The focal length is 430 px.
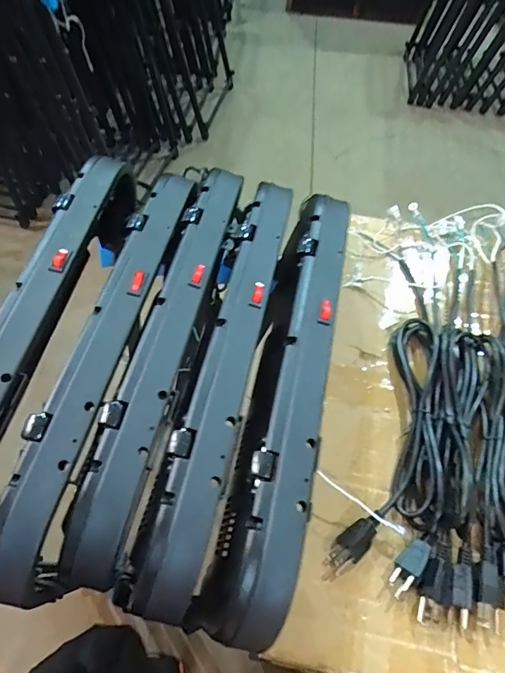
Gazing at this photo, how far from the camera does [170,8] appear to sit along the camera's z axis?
1677 mm

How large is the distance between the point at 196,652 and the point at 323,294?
3.568ft

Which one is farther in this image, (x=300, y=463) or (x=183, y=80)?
(x=183, y=80)

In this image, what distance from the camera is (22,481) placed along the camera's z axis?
0.338 metres

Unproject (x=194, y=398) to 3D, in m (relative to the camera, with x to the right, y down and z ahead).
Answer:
(-0.051, 0.054, 0.376)

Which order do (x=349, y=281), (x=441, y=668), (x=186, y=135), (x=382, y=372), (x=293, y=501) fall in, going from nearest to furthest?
(x=293, y=501) → (x=441, y=668) → (x=382, y=372) → (x=349, y=281) → (x=186, y=135)

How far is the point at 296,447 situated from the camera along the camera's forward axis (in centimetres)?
35.6

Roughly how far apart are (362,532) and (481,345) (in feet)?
0.902

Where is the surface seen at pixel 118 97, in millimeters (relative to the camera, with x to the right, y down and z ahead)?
(-618, -1103, 2000)

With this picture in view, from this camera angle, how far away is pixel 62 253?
43.9 cm

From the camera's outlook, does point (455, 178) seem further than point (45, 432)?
Yes

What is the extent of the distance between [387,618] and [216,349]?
292mm

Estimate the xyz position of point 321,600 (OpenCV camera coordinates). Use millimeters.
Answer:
(64, 245, 401)

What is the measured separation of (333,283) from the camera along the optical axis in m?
0.439

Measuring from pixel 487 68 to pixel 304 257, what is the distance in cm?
236.1

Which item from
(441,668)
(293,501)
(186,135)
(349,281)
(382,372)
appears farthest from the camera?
(186,135)

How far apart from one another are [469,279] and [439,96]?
209.1cm

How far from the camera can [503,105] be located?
7.265 ft

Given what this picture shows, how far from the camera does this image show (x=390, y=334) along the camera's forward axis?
21.52 inches

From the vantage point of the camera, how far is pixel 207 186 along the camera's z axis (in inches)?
19.67

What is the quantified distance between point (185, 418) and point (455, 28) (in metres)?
2.604

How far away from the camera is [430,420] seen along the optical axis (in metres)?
0.474

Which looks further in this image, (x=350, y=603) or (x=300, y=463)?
(x=350, y=603)
